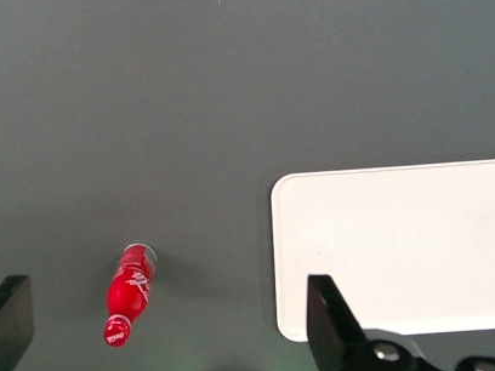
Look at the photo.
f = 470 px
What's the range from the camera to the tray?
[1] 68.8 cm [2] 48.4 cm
[1]
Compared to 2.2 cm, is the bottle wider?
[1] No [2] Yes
[2]
